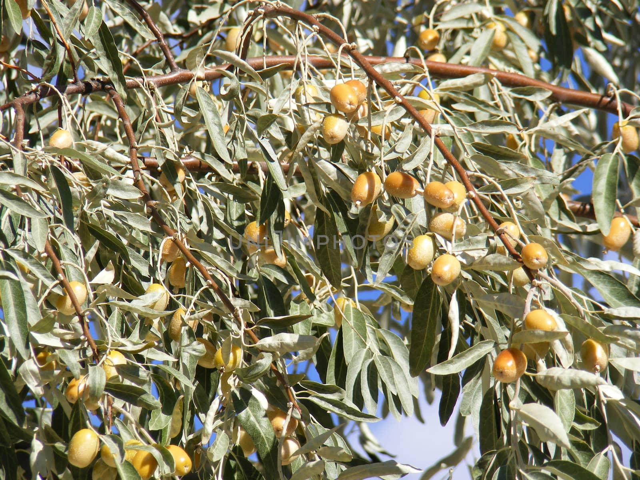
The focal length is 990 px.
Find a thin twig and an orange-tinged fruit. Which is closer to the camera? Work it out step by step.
Thin twig: at (175, 233), depth ≈ 42.2 cm
Orange-tinged fruit: at (447, 225), depth ≈ 38.3 cm
Depths: 38.3 < 42.2
Answer: orange-tinged fruit
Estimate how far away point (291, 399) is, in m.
0.407
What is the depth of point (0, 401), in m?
0.376
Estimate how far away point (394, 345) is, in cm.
44.7
